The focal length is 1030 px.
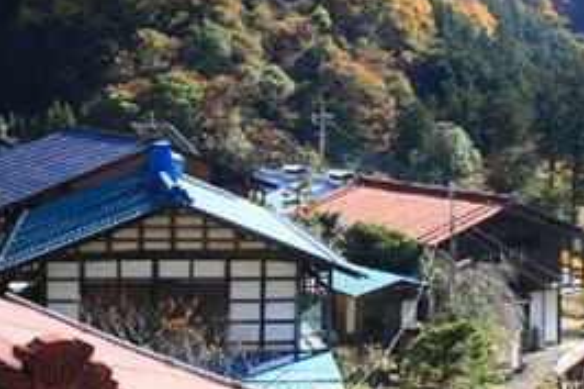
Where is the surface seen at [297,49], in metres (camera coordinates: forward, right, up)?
(42.74, 0.22, 6.04)

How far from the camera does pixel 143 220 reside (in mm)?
17532

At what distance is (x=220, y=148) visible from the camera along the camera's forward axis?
36358 mm

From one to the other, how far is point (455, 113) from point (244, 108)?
10171mm

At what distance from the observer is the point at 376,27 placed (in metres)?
46.7

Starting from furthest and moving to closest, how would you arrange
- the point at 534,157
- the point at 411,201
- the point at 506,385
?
the point at 534,157
the point at 411,201
the point at 506,385

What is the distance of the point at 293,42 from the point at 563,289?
1708 centimetres

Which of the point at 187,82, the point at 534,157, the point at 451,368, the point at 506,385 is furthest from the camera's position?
the point at 534,157

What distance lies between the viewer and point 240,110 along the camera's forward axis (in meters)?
38.8

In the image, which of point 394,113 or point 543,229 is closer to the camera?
point 543,229

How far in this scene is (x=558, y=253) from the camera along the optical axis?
96.4 ft

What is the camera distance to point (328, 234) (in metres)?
25.6

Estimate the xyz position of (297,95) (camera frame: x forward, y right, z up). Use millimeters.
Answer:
(41601, 213, 4001)

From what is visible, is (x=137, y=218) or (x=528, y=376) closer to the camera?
(x=137, y=218)

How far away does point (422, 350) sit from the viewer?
16.1 meters

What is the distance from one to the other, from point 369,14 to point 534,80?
9495 millimetres

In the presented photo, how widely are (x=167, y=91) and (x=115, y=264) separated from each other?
1863 centimetres

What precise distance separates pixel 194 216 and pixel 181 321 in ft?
7.02

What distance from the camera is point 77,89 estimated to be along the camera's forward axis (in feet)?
133

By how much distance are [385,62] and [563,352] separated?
20523 millimetres

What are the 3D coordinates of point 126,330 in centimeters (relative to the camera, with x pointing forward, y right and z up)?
(1647, -264, -216)

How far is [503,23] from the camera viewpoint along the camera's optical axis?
64.6 m

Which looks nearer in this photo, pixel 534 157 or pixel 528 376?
pixel 528 376
